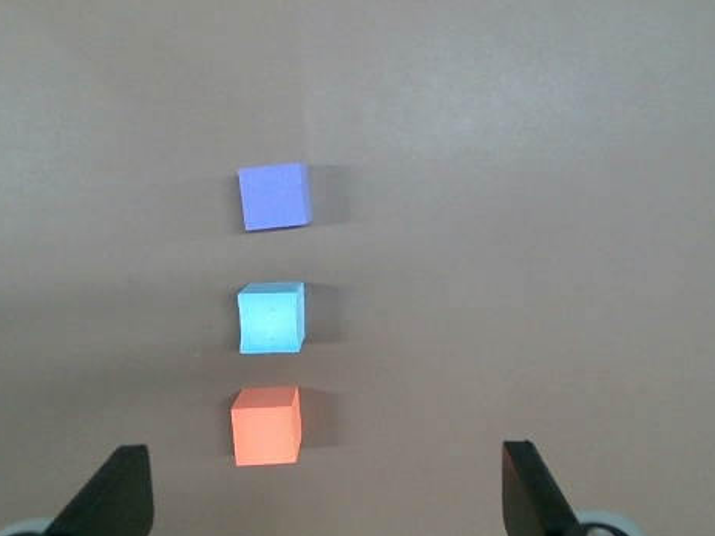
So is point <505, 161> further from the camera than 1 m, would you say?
no
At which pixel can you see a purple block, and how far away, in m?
<272, 195>, 0.57 m
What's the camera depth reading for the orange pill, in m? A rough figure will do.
There isn't an orange pill in this view.
